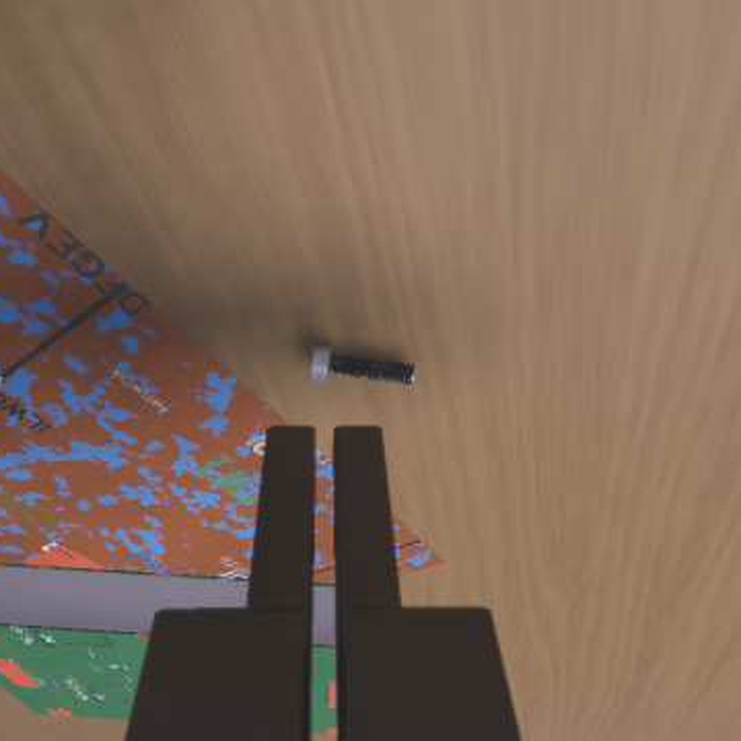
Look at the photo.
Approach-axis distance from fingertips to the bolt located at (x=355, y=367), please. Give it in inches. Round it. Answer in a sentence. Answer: The axial distance from the jaws to the bolt located at (x=355, y=367) is 1 inch.
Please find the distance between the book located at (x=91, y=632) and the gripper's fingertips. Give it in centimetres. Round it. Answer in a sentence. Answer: The distance from the fingertips to the book located at (x=91, y=632) is 17 centimetres.
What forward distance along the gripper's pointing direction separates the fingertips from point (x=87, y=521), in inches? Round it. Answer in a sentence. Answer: In the pointing direction, the distance still to close between the jaws and point (x=87, y=521) is 2 inches.
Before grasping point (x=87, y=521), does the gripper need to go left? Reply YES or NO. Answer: YES
